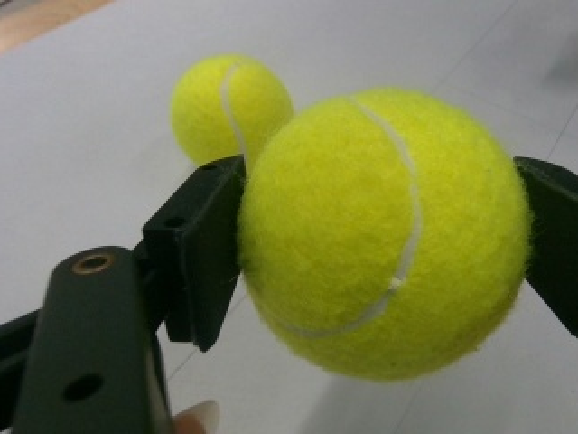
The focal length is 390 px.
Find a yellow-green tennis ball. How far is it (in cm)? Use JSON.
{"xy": [385, 214], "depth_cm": 7.8}
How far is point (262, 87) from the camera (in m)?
0.20
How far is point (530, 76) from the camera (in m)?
0.30
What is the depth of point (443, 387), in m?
0.17
